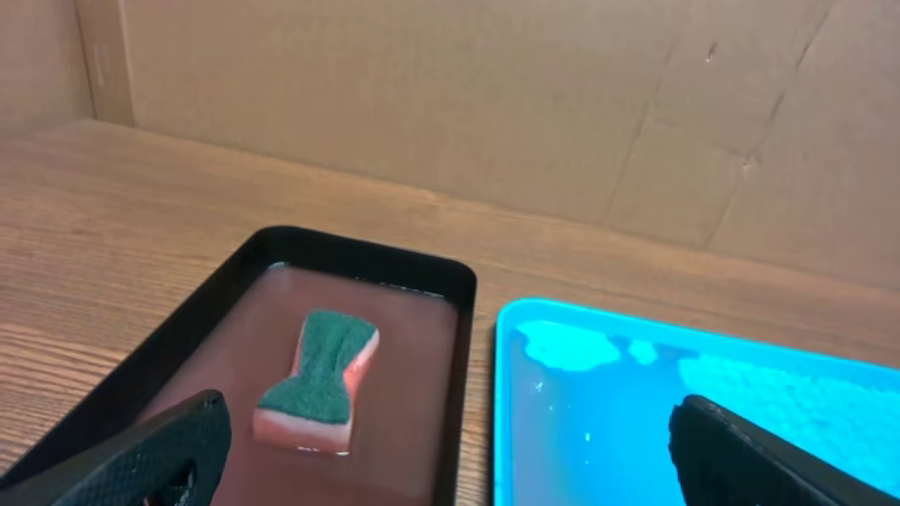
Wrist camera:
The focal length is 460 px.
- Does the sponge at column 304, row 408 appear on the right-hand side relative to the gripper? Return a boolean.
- False
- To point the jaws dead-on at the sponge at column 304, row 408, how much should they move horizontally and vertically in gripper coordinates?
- 0.082m to the left, 0.117m down.
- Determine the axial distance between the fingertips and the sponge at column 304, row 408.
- About 0.119m.
